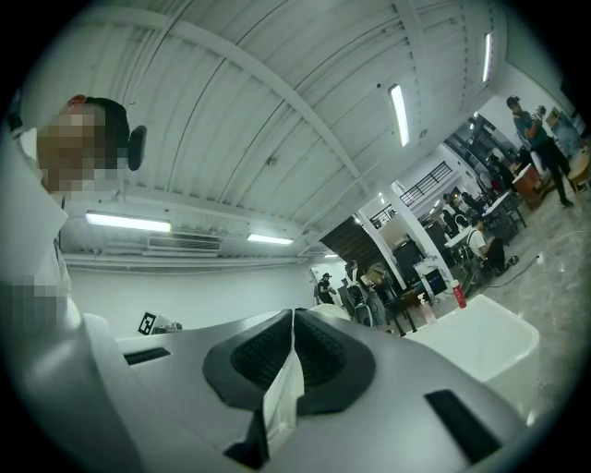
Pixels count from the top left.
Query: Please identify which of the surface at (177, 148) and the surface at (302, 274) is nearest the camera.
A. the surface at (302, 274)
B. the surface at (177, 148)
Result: B.
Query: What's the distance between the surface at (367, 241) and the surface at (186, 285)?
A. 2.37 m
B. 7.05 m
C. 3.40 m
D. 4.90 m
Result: D.
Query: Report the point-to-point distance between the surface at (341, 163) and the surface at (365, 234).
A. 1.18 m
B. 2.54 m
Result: B.
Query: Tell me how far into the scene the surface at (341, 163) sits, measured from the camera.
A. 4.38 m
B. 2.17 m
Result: B.
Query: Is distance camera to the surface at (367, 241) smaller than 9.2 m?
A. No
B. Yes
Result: B.
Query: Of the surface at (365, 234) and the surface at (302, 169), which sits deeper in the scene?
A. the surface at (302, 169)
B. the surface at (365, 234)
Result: B.
